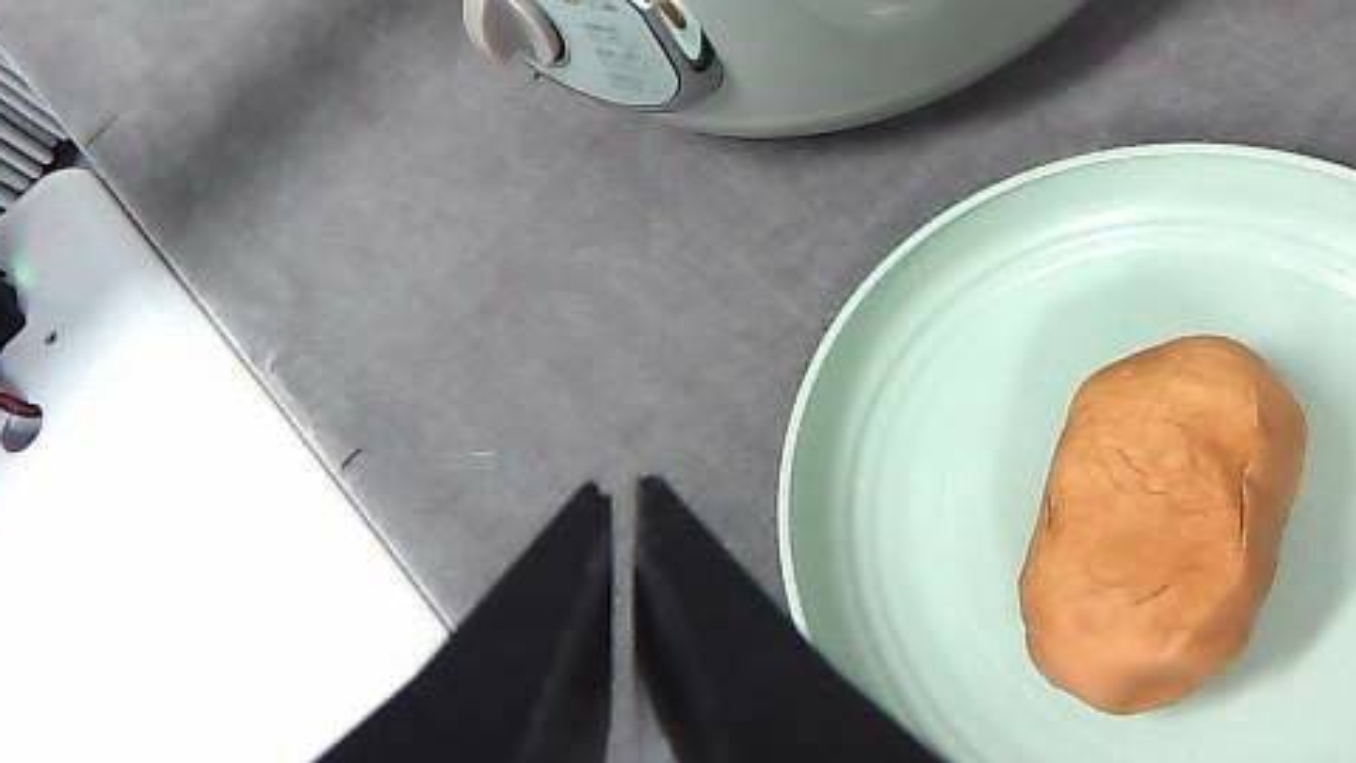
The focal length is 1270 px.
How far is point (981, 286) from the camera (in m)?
0.37
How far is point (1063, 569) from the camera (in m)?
0.29
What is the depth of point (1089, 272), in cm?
36.6
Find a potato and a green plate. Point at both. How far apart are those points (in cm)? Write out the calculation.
Potato: pixel (1173, 478), depth ≈ 28.9 cm
Green plate: pixel (1337, 758), depth ≈ 29.4 cm
Gap across the image ≈ 7.7 cm
Depth gap = 29.4 − 28.9 = 0.5 cm
Distance = √(gap across the image² + depth gap²) = √(7.7² + 0.5²) = 7.7 cm
